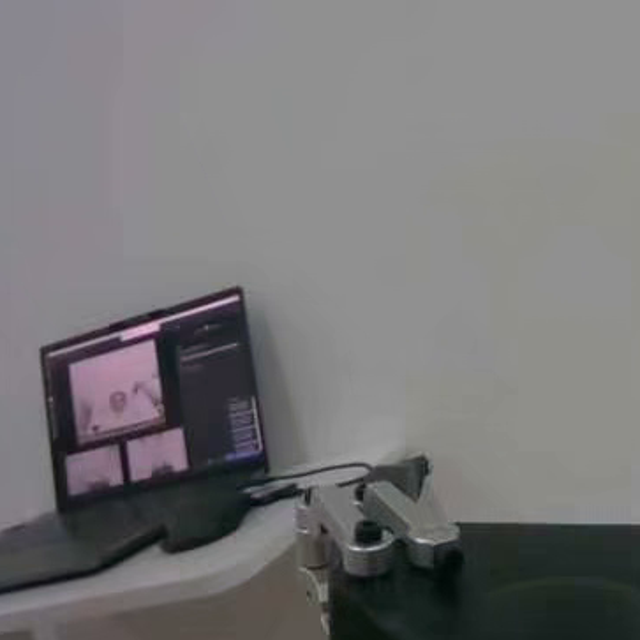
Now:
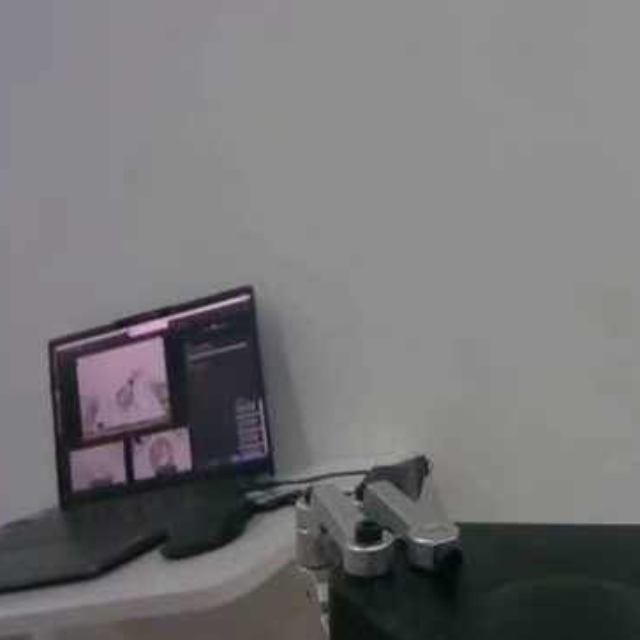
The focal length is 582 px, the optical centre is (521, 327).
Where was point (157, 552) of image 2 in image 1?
[156, 547]
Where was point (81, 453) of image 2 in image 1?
[77, 458]
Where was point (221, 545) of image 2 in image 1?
[219, 537]
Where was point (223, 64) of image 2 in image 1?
[206, 68]
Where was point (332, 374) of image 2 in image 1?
[323, 371]
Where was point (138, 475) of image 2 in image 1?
[134, 476]
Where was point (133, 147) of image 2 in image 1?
[118, 153]
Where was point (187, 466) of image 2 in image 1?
[183, 466]
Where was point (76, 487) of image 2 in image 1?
[73, 491]
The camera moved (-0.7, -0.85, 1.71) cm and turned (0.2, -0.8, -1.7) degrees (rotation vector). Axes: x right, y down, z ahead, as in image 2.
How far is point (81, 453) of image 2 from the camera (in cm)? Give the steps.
In image 1: (77, 458)
Lens distortion: small
Corrected for the turn = (77, 458) rotated by (-0.2, 0.8, 1.7) degrees = (86, 446)
Shift in y = 446 - 453 = -7 px, too small to triangulate
Depth by eye ≈ 85.9 cm
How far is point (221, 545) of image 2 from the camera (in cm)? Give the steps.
In image 1: (219, 537)
Lens distortion: small
Corrected for the turn = (219, 537) rotated by (-0.2, 0.8, 1.7) degrees = (223, 529)
Shift in y = 529 - 545 = -16 px
Pixels from centre = 529 - 327 = 202 px
Depth = (focal length · move down - pixels from centre · move ahead) / shift = (582 · (-0.85) - 202 · 1.71) / (-16) = (-494.7 - 345.42) / (-16) = -840.12 / (-16) = 52.5 cm
